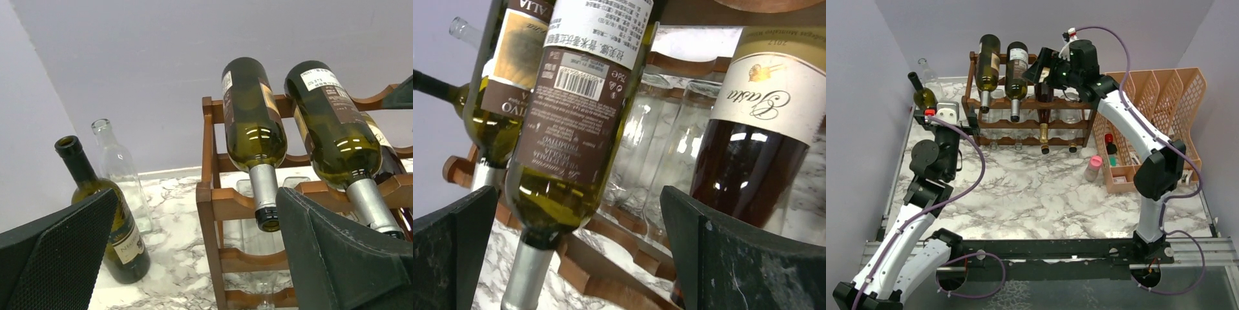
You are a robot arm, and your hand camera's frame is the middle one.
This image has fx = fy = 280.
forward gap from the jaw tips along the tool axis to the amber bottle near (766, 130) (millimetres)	57
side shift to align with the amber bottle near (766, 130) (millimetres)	right 129
